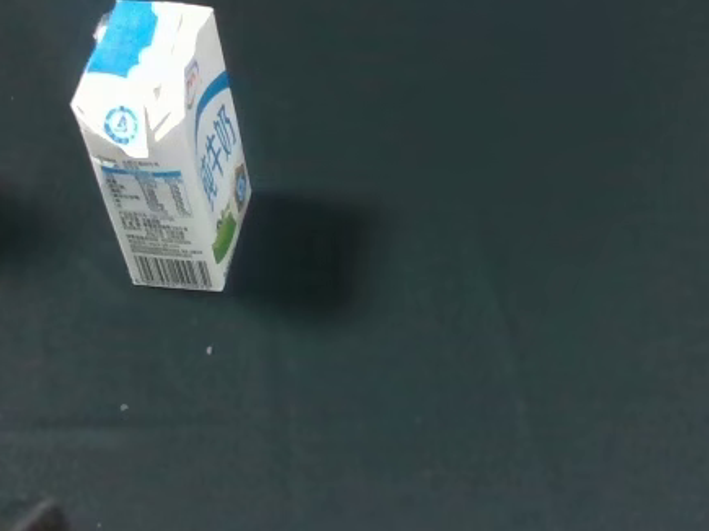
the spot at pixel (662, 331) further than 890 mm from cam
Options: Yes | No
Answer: No
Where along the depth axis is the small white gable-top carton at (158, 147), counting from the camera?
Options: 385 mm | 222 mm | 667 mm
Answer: 385 mm
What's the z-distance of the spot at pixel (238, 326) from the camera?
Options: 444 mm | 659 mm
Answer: 444 mm
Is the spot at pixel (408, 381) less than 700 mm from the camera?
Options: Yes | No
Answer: Yes
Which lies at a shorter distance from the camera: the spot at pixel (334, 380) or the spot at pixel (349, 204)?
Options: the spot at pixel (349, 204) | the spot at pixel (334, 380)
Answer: the spot at pixel (334, 380)
